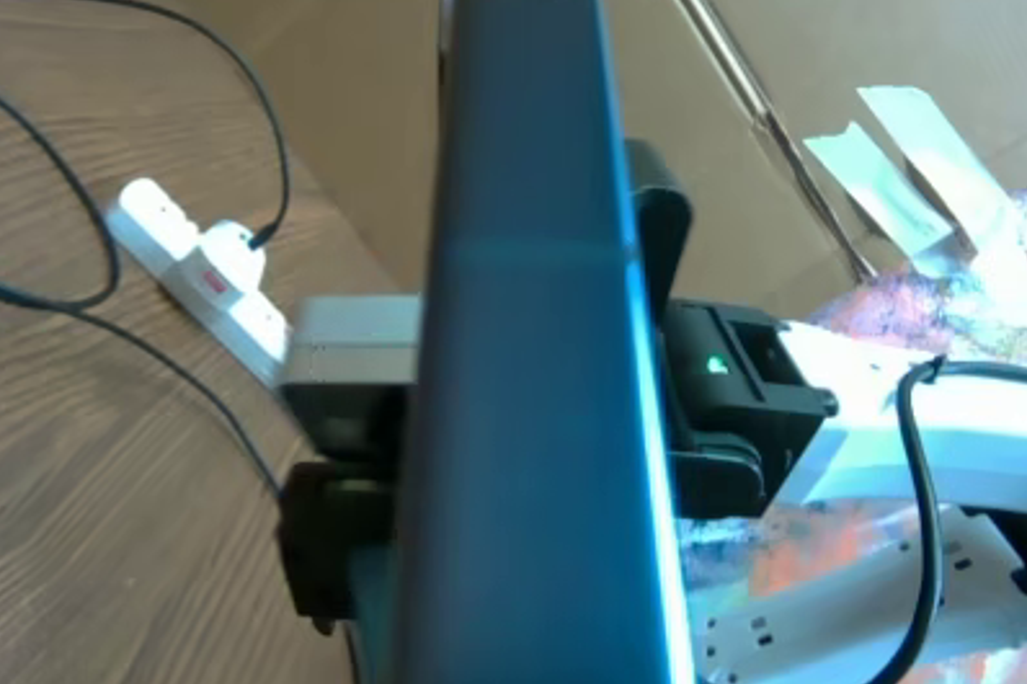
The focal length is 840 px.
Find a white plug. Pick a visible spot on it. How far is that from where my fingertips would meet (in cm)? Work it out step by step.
Where the fingertips would meet: pixel (453, 683), depth ~ 9.5 cm
White plug: pixel (205, 267), depth ~ 57.4 cm
Ahead = object depth - fingertip depth = 57.4 - 9.5 = 47.9 cm
Right of the fingertips ~ -17.5 cm
Down from the fingertips ~ -11.6 cm
Distance = sqrt(ahead**2 + right**2 + down**2) = sqrt(47.9**2 + (-17.5)**2 + (-11.6)**2) = 52.3 cm
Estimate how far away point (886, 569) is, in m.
0.435
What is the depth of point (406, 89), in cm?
91.8
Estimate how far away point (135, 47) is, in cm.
76.1
